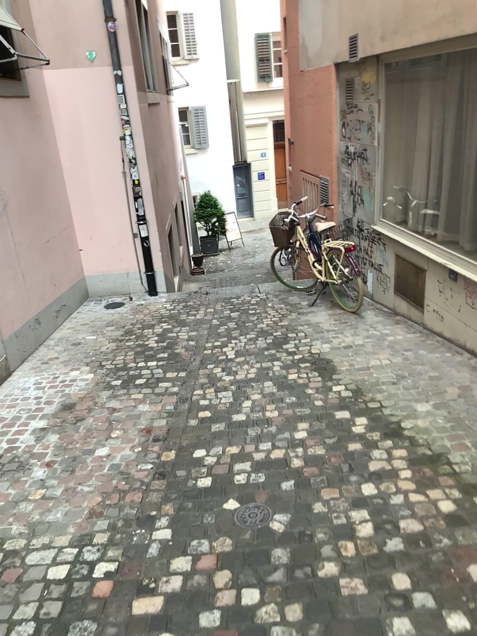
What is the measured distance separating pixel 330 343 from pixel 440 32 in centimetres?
256

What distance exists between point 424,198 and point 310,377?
210 centimetres

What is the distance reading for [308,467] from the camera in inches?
113

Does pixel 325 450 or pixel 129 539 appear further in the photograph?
pixel 325 450

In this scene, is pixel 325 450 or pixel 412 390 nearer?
pixel 325 450

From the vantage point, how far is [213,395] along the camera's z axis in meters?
3.95

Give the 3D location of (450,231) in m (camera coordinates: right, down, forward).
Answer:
(1.83, -0.69, 4.54)

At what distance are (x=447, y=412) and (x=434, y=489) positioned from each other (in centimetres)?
83

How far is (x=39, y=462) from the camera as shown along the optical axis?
3215 mm

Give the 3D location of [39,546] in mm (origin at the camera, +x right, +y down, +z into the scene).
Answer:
(-919, 1095, 2453)

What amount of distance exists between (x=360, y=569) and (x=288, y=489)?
64cm

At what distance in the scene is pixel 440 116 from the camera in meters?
4.54

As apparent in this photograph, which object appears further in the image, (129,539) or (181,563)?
(129,539)

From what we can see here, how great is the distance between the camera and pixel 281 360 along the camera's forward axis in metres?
4.47

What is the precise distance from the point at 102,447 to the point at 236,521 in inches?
47.1

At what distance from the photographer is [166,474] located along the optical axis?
2957 millimetres

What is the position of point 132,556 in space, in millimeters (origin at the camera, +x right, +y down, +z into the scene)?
(-469, 1088, 2338)

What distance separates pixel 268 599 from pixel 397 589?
49 centimetres

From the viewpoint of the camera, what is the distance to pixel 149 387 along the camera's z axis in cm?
417

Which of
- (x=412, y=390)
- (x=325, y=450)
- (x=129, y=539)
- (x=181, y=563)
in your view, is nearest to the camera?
(x=181, y=563)

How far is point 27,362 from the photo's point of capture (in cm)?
499

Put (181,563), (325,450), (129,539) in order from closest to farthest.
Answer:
(181,563)
(129,539)
(325,450)

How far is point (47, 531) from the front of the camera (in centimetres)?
256
